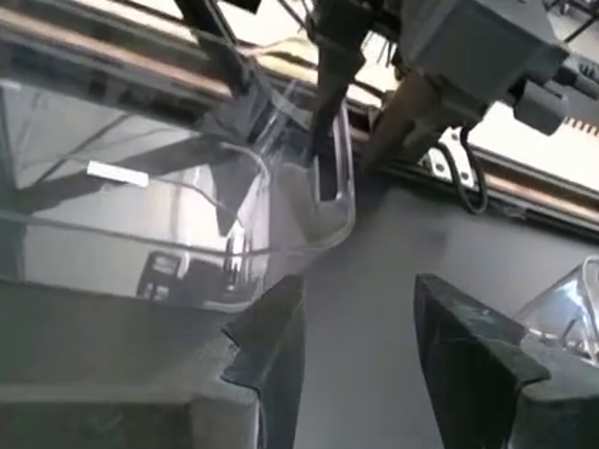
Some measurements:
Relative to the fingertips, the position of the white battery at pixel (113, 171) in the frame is higher.
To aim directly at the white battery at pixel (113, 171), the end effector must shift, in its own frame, down.
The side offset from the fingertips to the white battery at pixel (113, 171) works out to 15.1 cm left.
